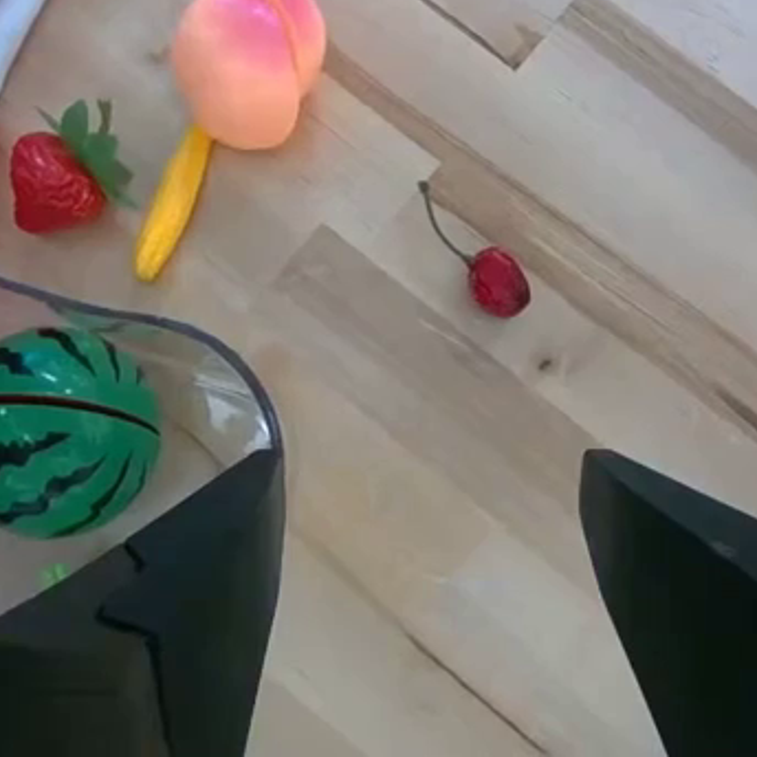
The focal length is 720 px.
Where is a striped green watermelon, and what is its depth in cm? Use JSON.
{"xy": [51, 439], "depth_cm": 19.3}
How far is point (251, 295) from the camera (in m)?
0.26
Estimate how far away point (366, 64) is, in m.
0.26
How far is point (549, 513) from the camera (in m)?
0.25
